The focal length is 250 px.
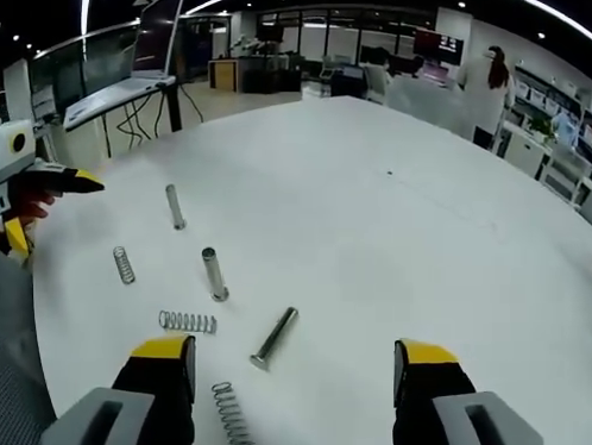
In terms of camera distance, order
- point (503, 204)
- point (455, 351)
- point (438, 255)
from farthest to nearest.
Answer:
1. point (503, 204)
2. point (438, 255)
3. point (455, 351)

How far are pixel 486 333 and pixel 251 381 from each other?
0.24 metres

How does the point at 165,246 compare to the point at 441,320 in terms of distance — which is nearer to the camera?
the point at 441,320

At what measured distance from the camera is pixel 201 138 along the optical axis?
536 millimetres

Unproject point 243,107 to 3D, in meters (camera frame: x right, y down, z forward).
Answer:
(-0.855, -1.892, 3.772)

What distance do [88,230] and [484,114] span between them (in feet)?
8.57

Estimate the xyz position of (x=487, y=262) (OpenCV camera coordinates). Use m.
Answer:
(0.272, 0.053, 0.277)

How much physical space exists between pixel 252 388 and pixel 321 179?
1.062 feet

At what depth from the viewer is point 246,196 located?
354 mm

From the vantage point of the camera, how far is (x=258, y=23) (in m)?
4.76

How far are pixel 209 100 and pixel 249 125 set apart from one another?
14.715ft

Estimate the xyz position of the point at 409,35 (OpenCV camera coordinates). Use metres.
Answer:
(2.482, -4.093, 3.930)

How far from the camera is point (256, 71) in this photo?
446.6 cm

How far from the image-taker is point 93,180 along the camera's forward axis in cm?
23.9

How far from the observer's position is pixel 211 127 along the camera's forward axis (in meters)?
0.59

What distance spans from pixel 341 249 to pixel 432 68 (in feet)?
11.48

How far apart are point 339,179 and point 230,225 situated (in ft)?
0.66

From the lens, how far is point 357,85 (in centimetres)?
405.9

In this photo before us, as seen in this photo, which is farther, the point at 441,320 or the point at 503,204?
the point at 503,204

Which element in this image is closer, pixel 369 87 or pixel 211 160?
pixel 211 160

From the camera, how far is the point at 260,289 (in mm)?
235

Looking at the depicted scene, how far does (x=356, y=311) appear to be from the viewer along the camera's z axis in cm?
22.1

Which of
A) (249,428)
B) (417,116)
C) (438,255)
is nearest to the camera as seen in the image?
(249,428)
